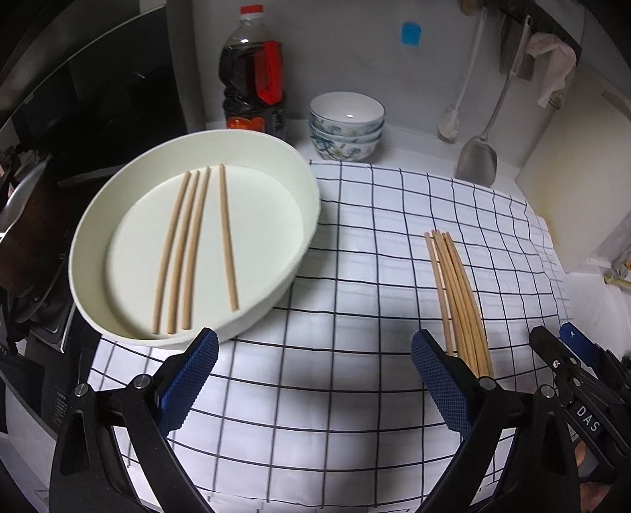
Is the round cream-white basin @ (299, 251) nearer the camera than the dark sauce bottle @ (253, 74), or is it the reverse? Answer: the round cream-white basin
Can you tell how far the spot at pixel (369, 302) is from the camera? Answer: 25.6 cm
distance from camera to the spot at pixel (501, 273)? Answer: 28.9 cm
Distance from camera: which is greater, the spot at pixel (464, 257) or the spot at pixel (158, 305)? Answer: the spot at pixel (464, 257)
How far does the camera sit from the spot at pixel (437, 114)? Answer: 37.8 cm
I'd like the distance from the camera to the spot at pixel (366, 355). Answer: 22.3 cm
